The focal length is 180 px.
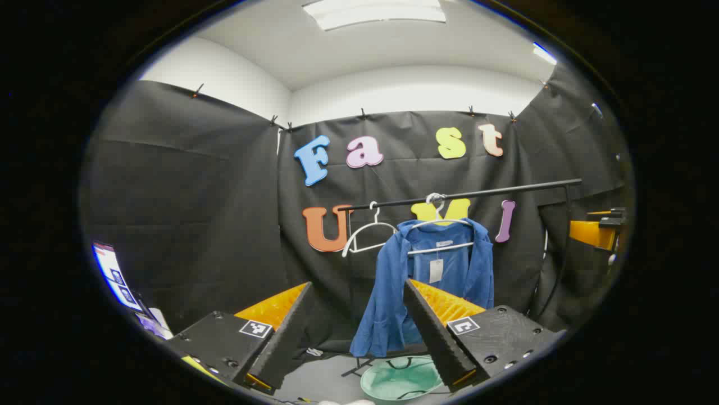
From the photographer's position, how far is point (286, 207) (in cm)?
105.1

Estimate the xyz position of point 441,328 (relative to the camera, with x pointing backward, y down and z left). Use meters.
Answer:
(-0.066, 0.073, -0.044)

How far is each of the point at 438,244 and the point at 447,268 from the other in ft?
0.339

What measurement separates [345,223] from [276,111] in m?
1.520

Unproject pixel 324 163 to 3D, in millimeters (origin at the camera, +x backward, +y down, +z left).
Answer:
(-1053, -294, 202)

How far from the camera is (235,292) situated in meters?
0.664

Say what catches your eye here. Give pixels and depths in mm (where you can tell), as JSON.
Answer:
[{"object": "blue shirt", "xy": [393, 281], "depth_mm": 457}, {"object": "pale green laundry hamper", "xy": [400, 381]}, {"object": "black rail", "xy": [466, 194], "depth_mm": 435}, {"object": "white hanger", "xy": [440, 222]}]

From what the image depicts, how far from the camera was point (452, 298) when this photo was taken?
0.322 feet

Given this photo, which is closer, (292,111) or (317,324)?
(317,324)

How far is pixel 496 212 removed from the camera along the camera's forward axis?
762 mm

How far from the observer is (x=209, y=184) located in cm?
65.3

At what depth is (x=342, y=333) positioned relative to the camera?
991 millimetres

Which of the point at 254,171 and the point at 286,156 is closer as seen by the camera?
the point at 254,171

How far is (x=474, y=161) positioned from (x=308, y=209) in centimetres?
101.5

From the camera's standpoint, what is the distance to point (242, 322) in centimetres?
6.1

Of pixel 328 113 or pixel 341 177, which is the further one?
pixel 328 113

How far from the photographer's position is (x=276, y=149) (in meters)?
1.072

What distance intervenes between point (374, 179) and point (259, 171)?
0.689m
